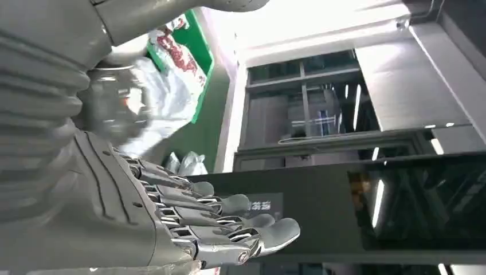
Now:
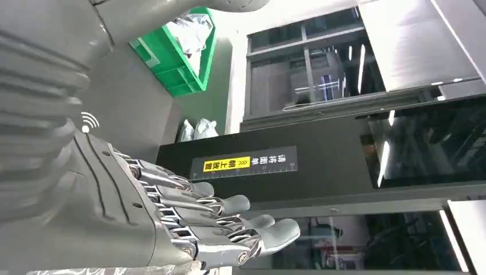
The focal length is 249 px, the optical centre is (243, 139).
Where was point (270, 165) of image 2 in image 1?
[253, 212]
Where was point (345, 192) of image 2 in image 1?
[332, 249]
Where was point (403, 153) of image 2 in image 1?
[395, 208]
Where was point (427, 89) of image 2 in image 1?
[420, 131]
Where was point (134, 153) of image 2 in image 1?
hidden
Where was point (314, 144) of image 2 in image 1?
[302, 192]
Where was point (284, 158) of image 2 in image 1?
[269, 205]
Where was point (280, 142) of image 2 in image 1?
[266, 187]
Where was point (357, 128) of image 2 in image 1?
[347, 178]
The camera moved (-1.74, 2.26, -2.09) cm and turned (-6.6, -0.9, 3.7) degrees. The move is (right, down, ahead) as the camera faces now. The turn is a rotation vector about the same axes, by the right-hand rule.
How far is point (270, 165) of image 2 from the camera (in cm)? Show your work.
In image 1: (253, 212)
Lens distortion: small
Corrected for the turn = (253, 212) rotated by (6.6, 0.9, -3.7) degrees = (260, 181)
Parallax in y = 181 - 165 = 16 px
Pixels from centre = 181 - 139 = 42 px
Depth = (focal length · move down - pixels from centre · move ahead) / parallax = (249 · 2.26 - 42 · (-2.09)) / 16 = (562.74 - (-87.78)) / 16 = 650.52 / 16 = 40.7 cm
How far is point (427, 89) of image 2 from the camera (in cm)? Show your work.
In image 1: (420, 131)
Lens distortion: small
Corrected for the turn = (420, 131) rotated by (6.6, 0.9, -3.7) degrees = (427, 90)
Parallax in y = 90 - 89 = 1 px, too small to triangulate
Depth ≈ 230.9 cm
